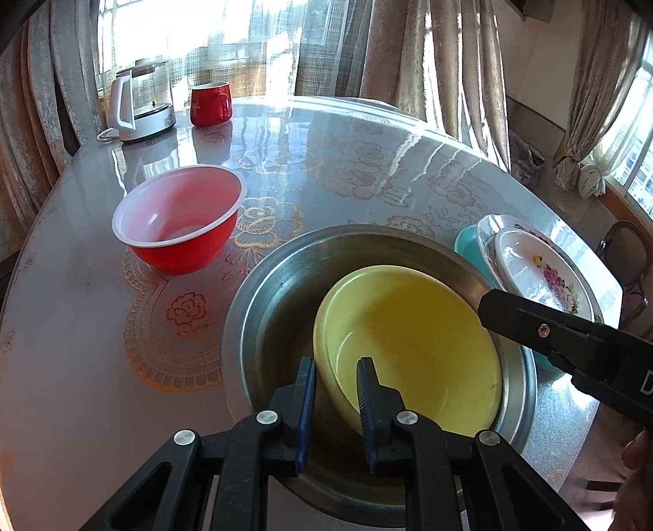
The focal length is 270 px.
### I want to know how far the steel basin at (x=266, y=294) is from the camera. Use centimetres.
Roughly 14.0 cm.

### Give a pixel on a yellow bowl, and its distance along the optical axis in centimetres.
(x=421, y=338), 16.3 cm

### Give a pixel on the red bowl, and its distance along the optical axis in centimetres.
(x=177, y=223), 23.5 cm

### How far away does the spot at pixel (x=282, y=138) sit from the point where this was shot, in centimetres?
Roughly 42.9 cm.

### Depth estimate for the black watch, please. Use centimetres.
I'd need a view that shows the black watch, and this one doesn't.

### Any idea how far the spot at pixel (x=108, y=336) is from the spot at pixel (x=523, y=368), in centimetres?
Roughly 28.3 cm.

